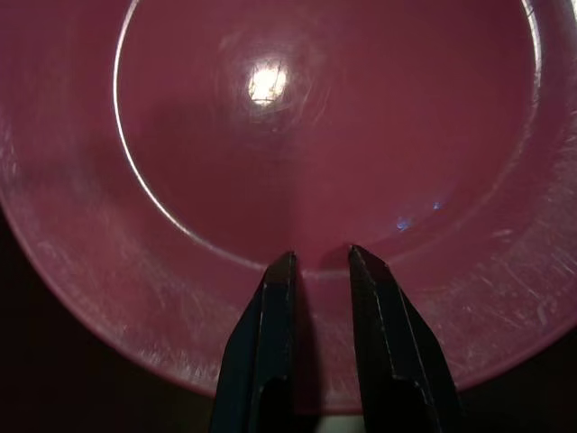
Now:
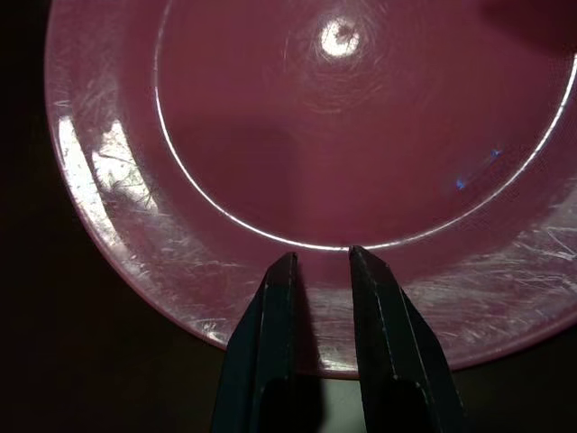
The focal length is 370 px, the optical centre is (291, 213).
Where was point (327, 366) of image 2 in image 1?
moved
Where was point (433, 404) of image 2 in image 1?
on the gripper
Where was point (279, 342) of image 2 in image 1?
on the gripper
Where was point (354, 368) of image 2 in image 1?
on the gripper
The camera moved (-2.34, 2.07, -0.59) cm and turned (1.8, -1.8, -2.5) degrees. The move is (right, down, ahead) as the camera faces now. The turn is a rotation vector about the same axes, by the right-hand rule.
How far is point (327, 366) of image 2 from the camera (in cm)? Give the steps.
Same point in image 1: it moved, so can't triangulate
Depth by eye: about 9.4 cm
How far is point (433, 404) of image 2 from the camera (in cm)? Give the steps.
Same point in image 1: it moves with the camera, so can't triangulate
Depth by eye: about 6.2 cm
